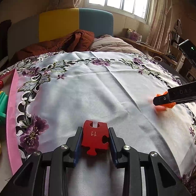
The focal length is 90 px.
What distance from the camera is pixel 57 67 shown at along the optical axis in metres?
0.241

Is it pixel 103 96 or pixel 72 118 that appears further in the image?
pixel 103 96

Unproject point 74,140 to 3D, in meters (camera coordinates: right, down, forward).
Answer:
(-0.023, 0.042, 0.083)

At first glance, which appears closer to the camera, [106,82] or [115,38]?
[106,82]

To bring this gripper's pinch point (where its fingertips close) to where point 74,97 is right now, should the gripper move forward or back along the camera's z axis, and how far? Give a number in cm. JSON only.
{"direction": "forward", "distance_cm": 3.6}

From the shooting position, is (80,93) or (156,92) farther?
(156,92)

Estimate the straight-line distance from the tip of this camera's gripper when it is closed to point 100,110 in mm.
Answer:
35

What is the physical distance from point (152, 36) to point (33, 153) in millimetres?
1808

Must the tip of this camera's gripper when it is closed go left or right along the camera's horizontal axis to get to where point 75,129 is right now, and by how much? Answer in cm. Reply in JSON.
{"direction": "left", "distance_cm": 2.7}

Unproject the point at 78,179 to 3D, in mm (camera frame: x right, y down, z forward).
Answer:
(-22, 90, 71)

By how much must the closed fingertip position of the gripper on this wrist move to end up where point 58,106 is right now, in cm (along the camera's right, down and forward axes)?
(-6.1, -3.1, 1.6)

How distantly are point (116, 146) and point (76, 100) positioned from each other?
0.351ft

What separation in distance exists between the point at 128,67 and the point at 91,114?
24.2 cm

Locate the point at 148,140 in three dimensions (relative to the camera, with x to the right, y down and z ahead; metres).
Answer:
(0.079, 0.065, 0.118)

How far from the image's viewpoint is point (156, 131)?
131 mm

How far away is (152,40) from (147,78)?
1.490 m

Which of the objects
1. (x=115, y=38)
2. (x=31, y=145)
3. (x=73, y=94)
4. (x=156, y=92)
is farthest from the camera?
(x=115, y=38)

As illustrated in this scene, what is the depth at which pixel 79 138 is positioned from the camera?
0.089 m

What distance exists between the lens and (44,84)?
17.8 cm

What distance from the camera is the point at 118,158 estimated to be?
64 millimetres

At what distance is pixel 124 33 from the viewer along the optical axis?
3.662ft

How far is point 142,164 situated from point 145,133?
0.255ft

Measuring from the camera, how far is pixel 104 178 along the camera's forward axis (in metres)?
0.076

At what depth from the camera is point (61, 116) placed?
131 mm

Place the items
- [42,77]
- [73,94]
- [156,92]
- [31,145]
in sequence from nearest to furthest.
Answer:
1. [31,145]
2. [73,94]
3. [42,77]
4. [156,92]

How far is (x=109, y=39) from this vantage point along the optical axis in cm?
59.9

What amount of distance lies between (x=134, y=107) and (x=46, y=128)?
154 millimetres
